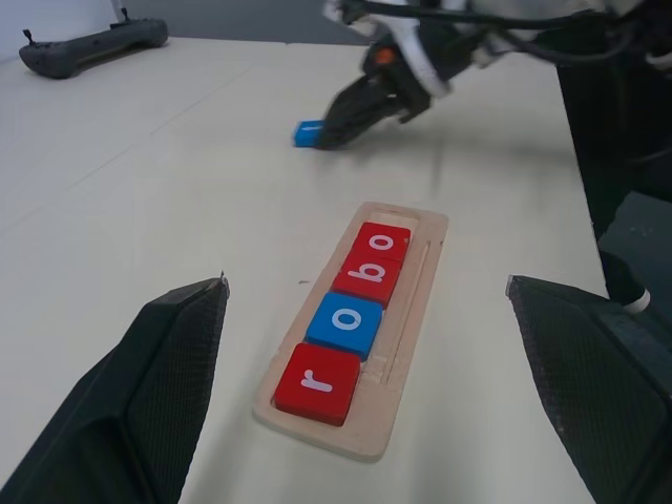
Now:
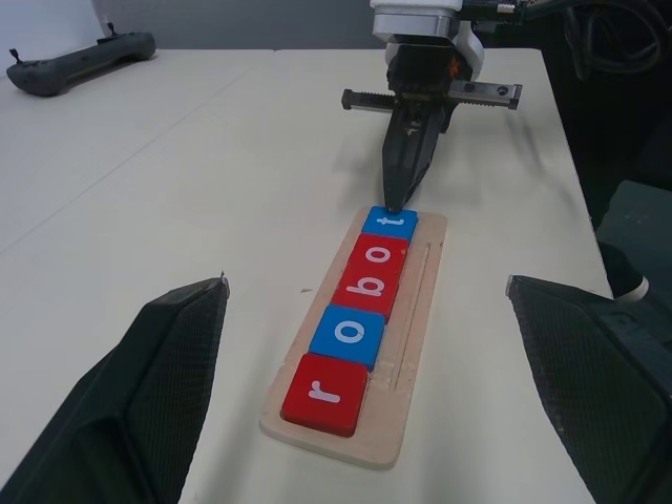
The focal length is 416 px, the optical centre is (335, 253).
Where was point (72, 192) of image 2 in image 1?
[78, 174]
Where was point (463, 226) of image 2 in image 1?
[464, 226]
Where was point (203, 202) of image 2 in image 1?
[206, 189]
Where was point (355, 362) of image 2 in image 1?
[349, 352]
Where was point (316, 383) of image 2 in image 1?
[309, 372]
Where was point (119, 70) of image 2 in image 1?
[130, 56]
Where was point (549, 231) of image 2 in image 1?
[550, 235]
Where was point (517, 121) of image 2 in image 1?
[524, 124]
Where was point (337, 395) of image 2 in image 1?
[329, 384]
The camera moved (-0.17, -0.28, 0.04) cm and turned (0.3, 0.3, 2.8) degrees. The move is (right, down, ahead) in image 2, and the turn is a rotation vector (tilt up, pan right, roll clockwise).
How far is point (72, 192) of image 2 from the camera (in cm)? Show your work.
In image 1: (78, 174)
Lens distortion: small
With the camera's turn undone = (78, 174) rotated by (-0.3, -0.3, -2.8) degrees = (72, 189)
Disparity in y = 189 - 192 = -3 px, too small to triangulate
Estimated depth ~ 33.7 cm
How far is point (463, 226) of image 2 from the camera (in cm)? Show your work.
In image 1: (464, 226)
Lens distortion: small
With the camera's turn undone = (464, 226) rotated by (-0.3, -0.3, -2.8) degrees = (460, 222)
Disparity in y = 222 - 226 = -4 px, too small to triangulate
Estimated depth ~ 26.9 cm
